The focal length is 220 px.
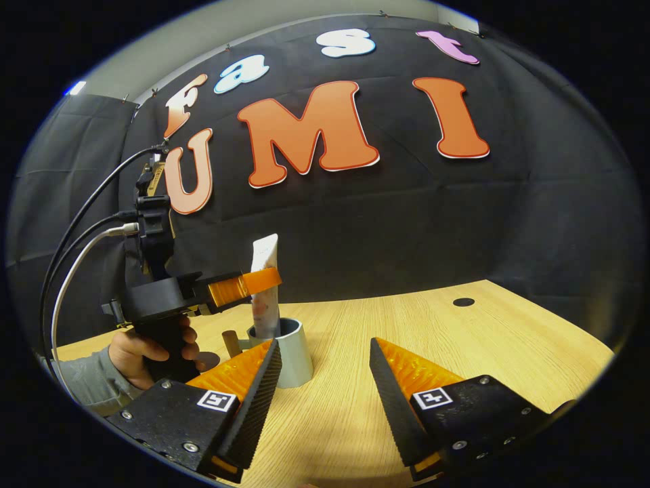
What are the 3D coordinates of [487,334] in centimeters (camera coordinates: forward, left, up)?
(25.9, -27.6, -17.0)

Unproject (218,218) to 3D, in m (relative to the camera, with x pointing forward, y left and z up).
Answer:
(0.612, 0.329, 0.091)

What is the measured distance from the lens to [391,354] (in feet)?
0.37

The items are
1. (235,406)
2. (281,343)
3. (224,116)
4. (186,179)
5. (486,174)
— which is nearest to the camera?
(235,406)

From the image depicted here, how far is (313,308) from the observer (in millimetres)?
562

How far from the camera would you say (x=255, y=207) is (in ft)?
1.89

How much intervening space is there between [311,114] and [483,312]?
659 mm

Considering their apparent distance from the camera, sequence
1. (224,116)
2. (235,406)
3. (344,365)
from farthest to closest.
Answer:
1. (224,116)
2. (344,365)
3. (235,406)

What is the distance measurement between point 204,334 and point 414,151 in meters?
0.71

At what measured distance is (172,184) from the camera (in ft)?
2.02

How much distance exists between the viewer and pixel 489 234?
46.3 centimetres

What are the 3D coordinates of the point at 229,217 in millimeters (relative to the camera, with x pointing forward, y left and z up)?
(603, 287, 93)

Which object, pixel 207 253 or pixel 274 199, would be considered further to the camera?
pixel 207 253

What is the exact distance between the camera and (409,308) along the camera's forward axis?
0.46 m

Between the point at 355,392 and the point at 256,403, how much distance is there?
20.3 cm

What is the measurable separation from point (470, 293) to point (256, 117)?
2.579 ft

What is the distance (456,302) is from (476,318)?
0.10 metres

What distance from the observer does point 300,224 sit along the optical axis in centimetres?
56.6

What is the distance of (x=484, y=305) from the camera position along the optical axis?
364mm

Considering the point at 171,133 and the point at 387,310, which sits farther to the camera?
the point at 171,133

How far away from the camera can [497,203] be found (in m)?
0.43

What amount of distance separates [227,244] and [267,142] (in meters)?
0.37

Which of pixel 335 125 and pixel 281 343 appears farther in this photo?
pixel 335 125
